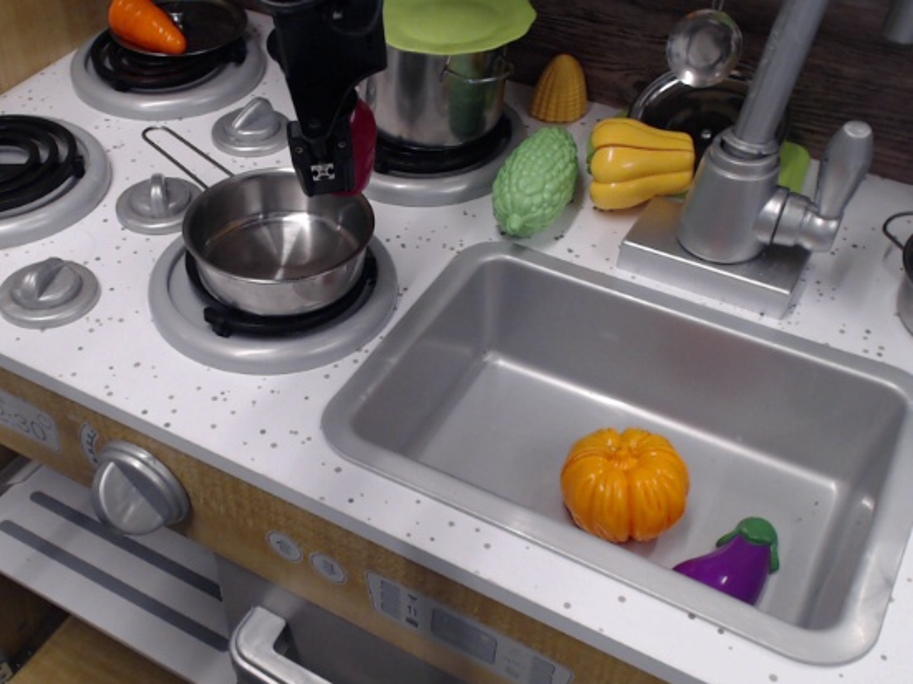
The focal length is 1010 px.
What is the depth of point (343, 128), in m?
0.457
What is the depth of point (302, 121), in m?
0.442
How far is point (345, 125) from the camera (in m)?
0.458
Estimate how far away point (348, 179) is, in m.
0.492
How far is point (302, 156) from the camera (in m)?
0.463
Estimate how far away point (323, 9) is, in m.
0.422
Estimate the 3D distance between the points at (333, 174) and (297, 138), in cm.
2.3
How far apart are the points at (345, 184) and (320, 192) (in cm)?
1.3
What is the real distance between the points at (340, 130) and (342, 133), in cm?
0.2
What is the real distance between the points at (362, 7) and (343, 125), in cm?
5.4
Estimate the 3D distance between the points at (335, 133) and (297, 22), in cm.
5.1
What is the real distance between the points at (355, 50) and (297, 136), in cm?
4.6
